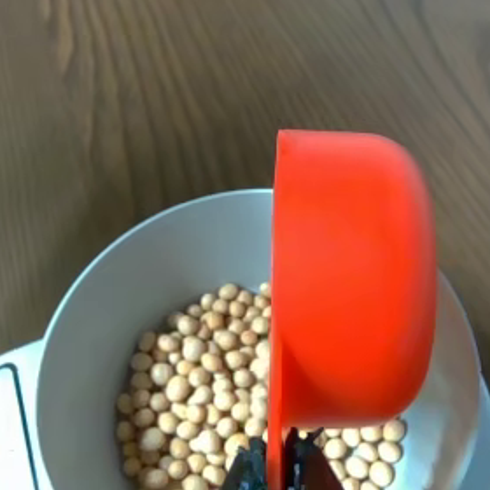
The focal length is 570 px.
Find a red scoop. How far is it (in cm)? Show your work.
Pixel: (350, 205)
Opposite edges: (274, 312), (435, 316)
Size in pixels = √((435 - 274)² + (316 - 312)²) = 161 px
True size ≈ 2.8 cm
Distance from the camera = focal length × true size / size in pixels = 570 × 2.8 / 161 = 9.9 cm
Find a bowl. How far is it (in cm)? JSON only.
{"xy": [200, 247], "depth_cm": 19.2}
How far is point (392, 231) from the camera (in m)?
0.099
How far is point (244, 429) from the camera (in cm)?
18.1
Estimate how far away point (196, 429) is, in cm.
18.1
